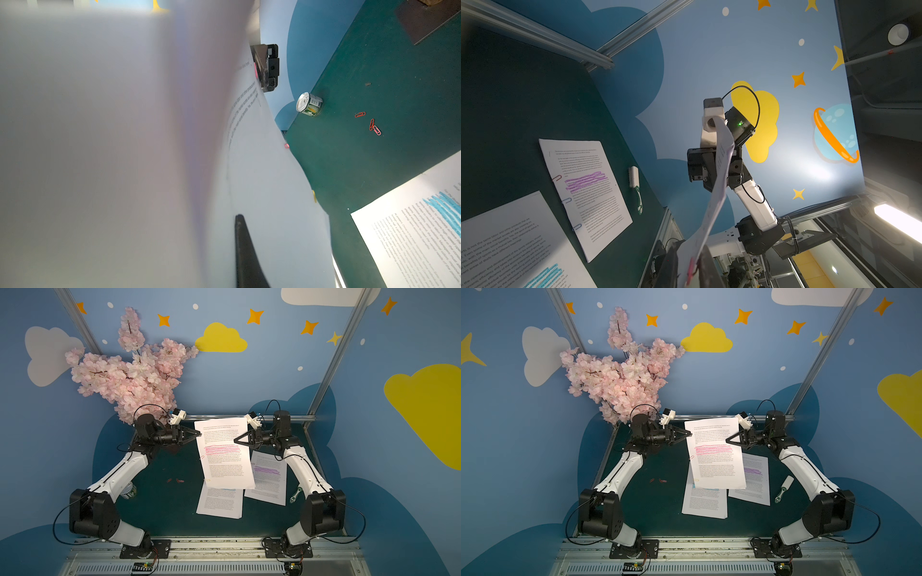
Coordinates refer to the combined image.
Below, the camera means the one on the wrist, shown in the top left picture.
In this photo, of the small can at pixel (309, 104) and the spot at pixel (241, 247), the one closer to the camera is the spot at pixel (241, 247).
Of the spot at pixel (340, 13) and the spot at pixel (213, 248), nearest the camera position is the spot at pixel (213, 248).
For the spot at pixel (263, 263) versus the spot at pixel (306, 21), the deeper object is the spot at pixel (306, 21).
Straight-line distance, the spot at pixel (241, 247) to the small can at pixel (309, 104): six hundred fifteen millimetres.
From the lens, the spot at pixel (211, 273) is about fifty-nine millimetres away.
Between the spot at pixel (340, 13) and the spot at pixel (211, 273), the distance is eight hundred millimetres.
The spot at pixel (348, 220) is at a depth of three hundred ninety-three millimetres.
